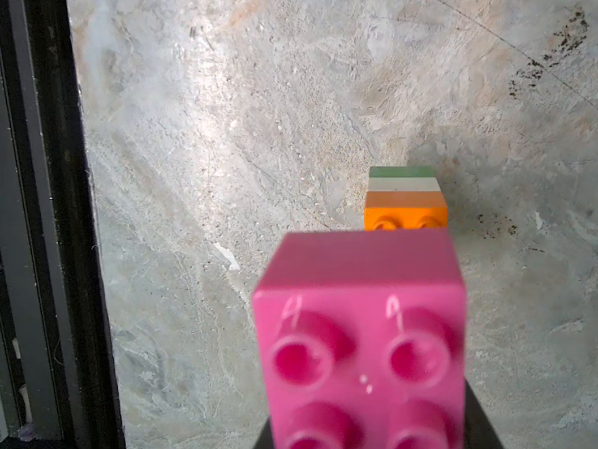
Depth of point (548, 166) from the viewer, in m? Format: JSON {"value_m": 0.210}
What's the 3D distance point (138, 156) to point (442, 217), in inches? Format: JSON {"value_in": 7.8}
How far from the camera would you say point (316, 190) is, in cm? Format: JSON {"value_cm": 24.5}
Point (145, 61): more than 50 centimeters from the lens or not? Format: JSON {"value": false}
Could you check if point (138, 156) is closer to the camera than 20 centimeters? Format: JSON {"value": false}
